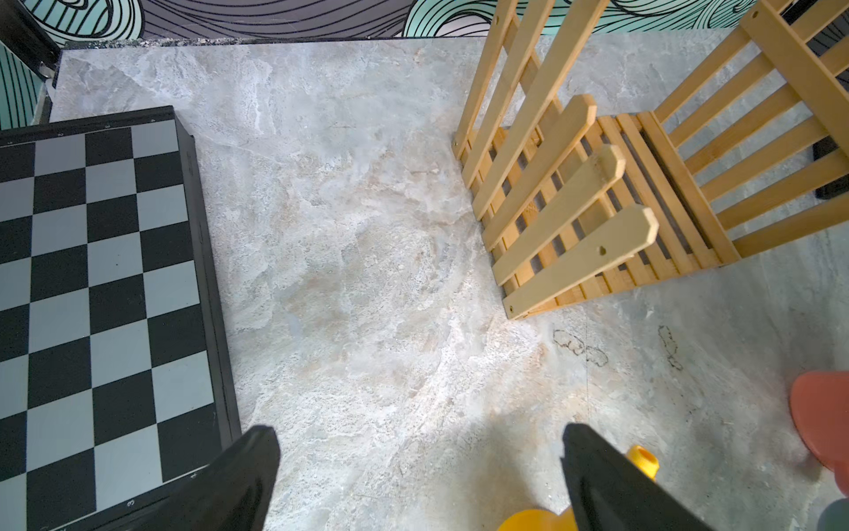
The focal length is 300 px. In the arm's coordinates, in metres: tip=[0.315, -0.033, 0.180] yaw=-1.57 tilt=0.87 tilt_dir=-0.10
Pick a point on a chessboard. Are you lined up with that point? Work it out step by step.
Chessboard: pixel (119, 413)
Where the gripper would land, going straight down: (397, 418)
Error right in the picture ≈ -0.188 m
Error up in the picture ≈ 0.005 m
Picture right, in the arm's axes = (cos(yaw), sin(yaw)) = (cos(-1.57), sin(-1.57)) = (0.001, -1.000)
Picture up, in the arm's axes = (-sin(yaw), cos(yaw)) = (1.000, 0.001)
Move = error right × picture right + error up × picture up = -0.188 × (0.001, -1.000) + 0.005 × (1.000, 0.001) = (0.005, 0.188) m
Target = tip + move = (0.315, -0.033) + (0.005, 0.188) = (0.320, 0.155) m
Length of the move = √(0.005² + 0.188²) = 0.188 m
Lined up (within 0.02 m)? 0.188 ≥ 0.02, so no
